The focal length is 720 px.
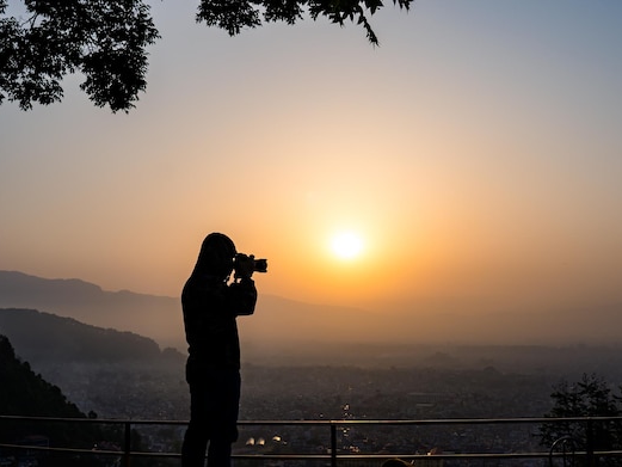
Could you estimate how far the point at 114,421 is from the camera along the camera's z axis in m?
7.89

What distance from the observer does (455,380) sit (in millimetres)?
59300

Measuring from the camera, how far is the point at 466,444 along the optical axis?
1752 cm

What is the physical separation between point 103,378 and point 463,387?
96.5 ft

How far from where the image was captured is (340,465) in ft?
26.1

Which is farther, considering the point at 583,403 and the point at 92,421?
the point at 583,403

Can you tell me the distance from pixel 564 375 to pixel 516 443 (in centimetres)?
5287

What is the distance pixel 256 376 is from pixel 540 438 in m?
37.7

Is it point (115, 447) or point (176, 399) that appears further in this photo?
point (176, 399)

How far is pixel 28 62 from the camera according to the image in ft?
32.9

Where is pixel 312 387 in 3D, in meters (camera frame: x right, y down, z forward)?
(0.09, 10.67, 49.80)

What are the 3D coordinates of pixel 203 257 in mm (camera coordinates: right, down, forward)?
(-799, 178, 5377)

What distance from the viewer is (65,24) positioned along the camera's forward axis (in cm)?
986

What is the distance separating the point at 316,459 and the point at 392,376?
5897 centimetres

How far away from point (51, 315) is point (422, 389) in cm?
4726

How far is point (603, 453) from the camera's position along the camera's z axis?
6.99 metres

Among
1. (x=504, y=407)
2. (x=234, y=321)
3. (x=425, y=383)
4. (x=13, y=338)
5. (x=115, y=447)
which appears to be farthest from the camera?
(x=13, y=338)

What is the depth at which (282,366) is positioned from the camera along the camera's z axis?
238 feet

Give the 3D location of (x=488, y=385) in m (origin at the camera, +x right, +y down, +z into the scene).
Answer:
(13.58, 11.57, 54.47)

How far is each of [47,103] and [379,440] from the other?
1235 centimetres

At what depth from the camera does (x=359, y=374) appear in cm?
6665

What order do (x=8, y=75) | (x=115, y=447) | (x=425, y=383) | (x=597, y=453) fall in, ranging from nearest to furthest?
(x=597, y=453)
(x=8, y=75)
(x=115, y=447)
(x=425, y=383)

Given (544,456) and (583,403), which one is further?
(583,403)
